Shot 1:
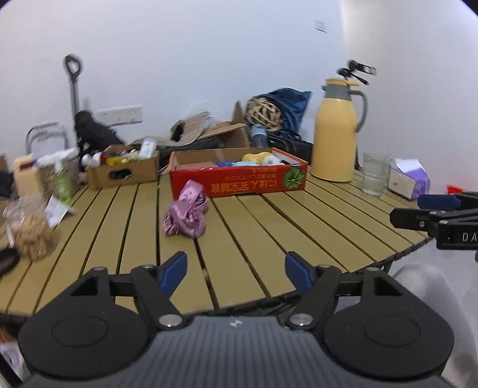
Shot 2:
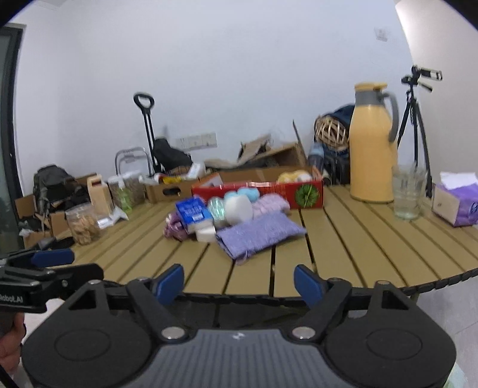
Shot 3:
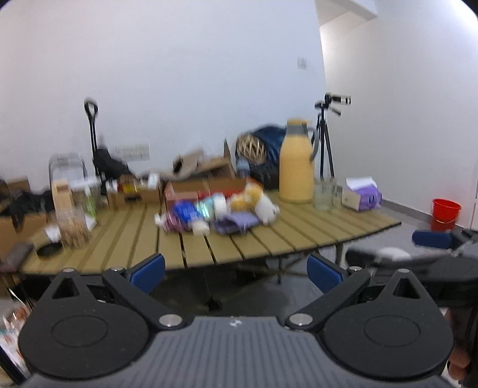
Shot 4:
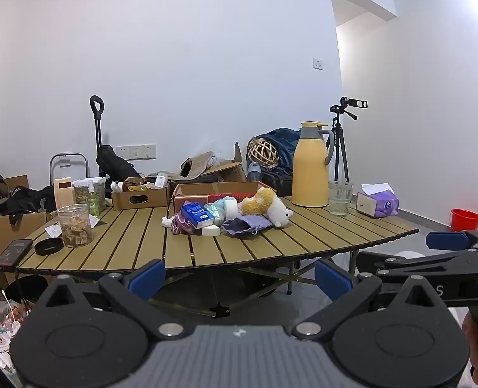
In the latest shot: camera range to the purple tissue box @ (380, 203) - 669 millimeters.
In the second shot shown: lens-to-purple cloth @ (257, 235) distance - 359 millimeters.
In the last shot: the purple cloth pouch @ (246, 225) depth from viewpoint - 557 millimeters.
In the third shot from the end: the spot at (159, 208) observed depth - 693 millimeters.
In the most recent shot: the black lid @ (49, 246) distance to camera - 431 millimeters.
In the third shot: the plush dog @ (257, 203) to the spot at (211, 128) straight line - 975 millimeters.
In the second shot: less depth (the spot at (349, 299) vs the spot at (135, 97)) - The spot at (349, 299).
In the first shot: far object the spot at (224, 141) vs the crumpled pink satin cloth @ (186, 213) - The spot at (224, 141).
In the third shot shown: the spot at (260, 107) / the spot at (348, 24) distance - 2315 millimeters.
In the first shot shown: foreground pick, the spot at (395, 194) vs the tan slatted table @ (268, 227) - The tan slatted table @ (268, 227).
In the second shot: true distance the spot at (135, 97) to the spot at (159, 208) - 676 millimeters.
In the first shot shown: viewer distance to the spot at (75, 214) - 408 millimeters.
